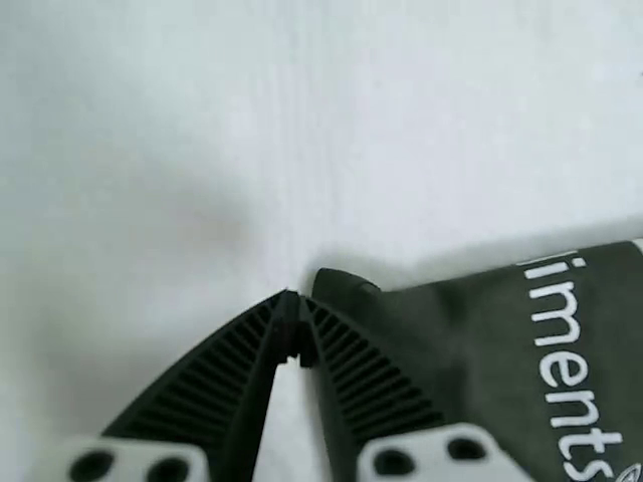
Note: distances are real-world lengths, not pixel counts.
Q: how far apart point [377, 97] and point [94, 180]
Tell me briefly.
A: Best guess: 97 mm.
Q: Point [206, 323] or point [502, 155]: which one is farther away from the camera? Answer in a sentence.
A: Point [206, 323] lies farther out.
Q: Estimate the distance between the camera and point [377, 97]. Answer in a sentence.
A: Point [377, 97] sits about 140 mm away.
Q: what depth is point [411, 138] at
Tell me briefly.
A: About 142 mm.
